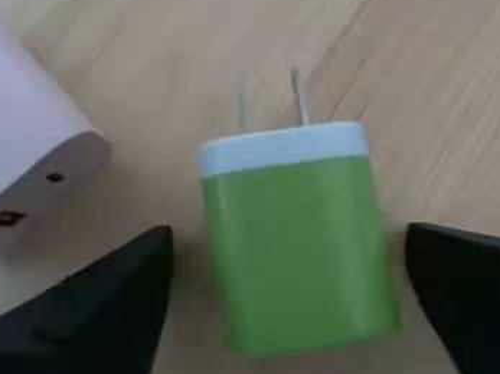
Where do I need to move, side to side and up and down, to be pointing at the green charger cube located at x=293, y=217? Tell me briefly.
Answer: 0 cm to the left and 2 cm up, then it's aligned.
